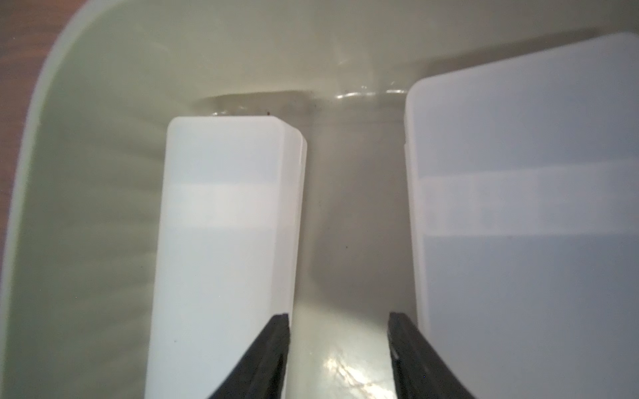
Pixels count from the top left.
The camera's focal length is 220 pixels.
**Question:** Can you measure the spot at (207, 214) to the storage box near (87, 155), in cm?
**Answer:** around 6.1 cm

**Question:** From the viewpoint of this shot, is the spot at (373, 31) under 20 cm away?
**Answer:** yep

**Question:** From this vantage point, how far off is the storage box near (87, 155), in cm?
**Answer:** around 10.6 cm

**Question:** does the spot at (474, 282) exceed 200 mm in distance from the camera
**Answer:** nope

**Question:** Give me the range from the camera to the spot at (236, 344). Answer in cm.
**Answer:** around 10.2 cm

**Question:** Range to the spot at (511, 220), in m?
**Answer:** around 0.097 m

